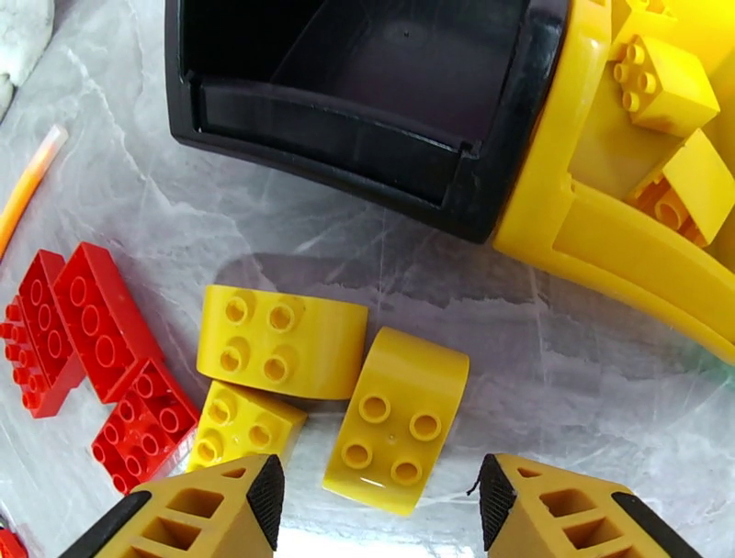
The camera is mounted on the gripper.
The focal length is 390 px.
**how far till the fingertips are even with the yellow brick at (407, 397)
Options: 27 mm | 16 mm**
27 mm

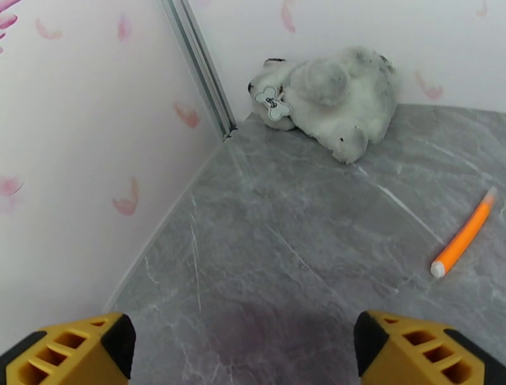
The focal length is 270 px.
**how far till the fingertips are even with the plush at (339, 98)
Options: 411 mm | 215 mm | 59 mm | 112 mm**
215 mm

